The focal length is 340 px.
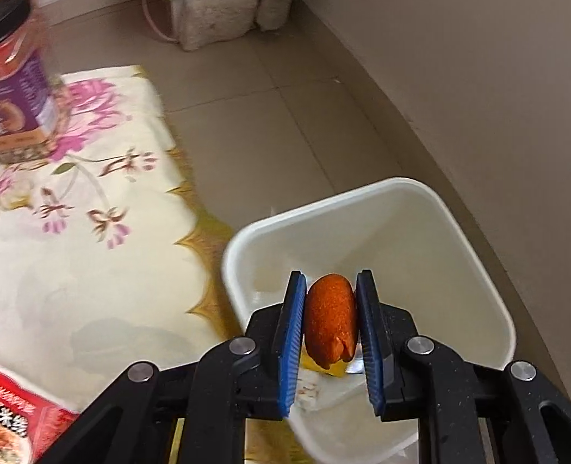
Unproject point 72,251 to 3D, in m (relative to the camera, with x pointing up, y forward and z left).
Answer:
(-0.022, 0.261, 0.196)

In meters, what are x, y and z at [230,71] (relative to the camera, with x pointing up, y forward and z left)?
(0.386, 0.747, 0.144)

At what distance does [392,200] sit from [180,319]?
23.7 centimetres

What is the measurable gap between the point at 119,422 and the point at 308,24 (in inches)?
37.86

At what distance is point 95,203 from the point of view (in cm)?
28.1

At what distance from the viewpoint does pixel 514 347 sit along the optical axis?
0.824 feet

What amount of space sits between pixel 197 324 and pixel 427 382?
0.708 feet

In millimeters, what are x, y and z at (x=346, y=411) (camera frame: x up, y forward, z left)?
(-267, 437, -81)

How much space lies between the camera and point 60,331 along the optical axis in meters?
0.231

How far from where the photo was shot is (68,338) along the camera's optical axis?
0.755 ft

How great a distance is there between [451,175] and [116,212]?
54.1 centimetres

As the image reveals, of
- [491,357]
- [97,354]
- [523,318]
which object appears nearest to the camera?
[97,354]

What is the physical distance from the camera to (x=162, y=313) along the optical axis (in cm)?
25.2

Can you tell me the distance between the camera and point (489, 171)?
46.9 centimetres

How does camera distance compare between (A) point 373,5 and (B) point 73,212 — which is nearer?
(B) point 73,212

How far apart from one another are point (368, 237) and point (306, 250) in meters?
0.092

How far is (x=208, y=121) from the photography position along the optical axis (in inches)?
26.58

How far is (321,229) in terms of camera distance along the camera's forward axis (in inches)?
12.98

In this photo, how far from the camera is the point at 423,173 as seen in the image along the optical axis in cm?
61.5

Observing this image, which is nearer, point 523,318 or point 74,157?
point 74,157

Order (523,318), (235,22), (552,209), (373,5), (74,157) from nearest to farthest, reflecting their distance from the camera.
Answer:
(74,157)
(552,209)
(523,318)
(373,5)
(235,22)

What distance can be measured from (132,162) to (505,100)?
1.656 ft

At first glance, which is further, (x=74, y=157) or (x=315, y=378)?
(x=315, y=378)
